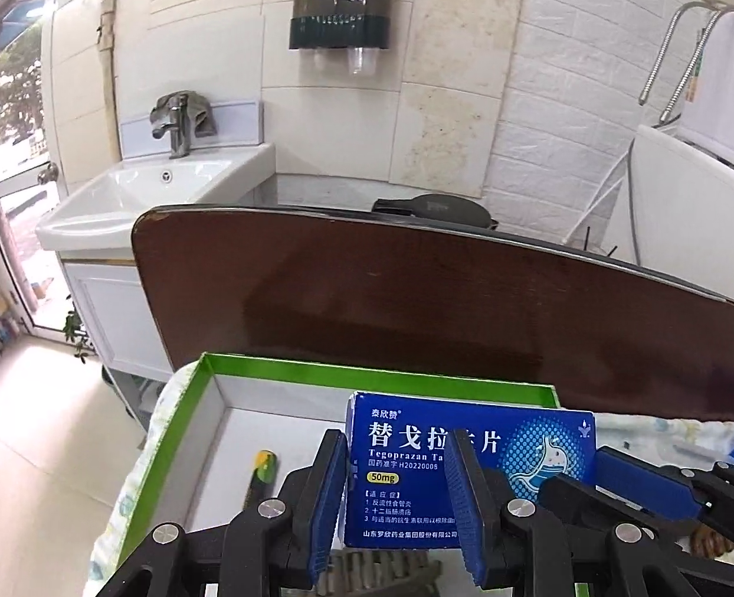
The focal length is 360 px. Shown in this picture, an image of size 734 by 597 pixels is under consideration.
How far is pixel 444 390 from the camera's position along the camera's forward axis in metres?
0.253

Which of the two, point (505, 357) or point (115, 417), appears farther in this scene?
point (115, 417)

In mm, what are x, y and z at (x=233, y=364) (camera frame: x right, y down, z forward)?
(-104, 48, 264)

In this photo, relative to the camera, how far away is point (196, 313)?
0.944ft

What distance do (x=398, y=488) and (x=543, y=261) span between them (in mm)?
169

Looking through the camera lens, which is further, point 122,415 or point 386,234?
point 122,415

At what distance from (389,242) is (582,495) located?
0.175 metres

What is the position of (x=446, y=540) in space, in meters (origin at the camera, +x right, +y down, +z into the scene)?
(0.026, 0.082, 0.102)

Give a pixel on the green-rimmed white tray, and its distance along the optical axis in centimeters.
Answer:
[377,379], 25.5 centimeters

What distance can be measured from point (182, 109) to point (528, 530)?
80.8 centimetres

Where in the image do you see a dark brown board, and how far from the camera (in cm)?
[460,309], 24.3 cm

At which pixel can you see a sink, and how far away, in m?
(153, 191), 0.645 m

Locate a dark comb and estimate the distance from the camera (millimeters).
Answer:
[366,577], 156 millimeters

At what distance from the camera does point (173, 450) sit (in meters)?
0.208

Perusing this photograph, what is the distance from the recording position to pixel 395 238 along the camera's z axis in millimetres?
223

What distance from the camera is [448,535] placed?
0.103 meters

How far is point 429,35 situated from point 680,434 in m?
0.717

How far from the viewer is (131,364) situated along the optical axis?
27.45 inches

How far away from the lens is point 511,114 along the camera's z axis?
1.967 feet

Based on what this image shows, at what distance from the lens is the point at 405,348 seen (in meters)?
0.270

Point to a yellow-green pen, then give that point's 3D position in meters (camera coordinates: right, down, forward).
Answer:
(262,468), at (-0.078, 0.120, 0.235)

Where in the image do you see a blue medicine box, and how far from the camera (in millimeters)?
[505,426], 122 millimeters

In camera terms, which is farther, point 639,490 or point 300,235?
point 300,235
